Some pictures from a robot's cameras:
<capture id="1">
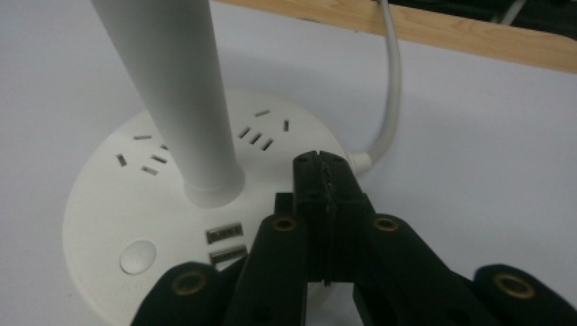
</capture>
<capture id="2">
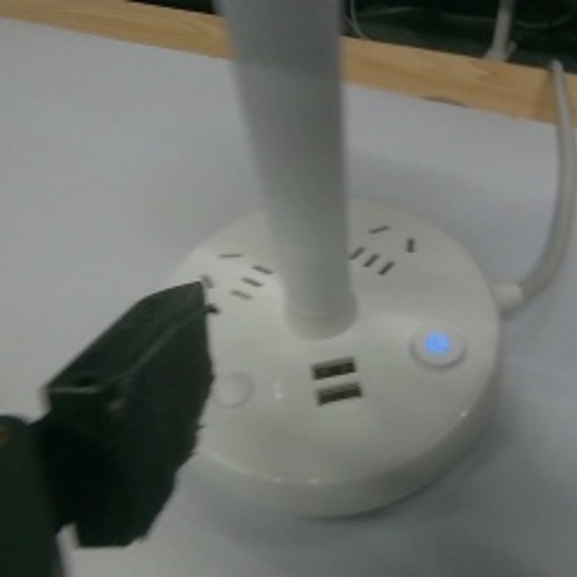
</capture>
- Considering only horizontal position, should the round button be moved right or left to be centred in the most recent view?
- left
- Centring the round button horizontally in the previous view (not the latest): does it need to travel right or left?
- right
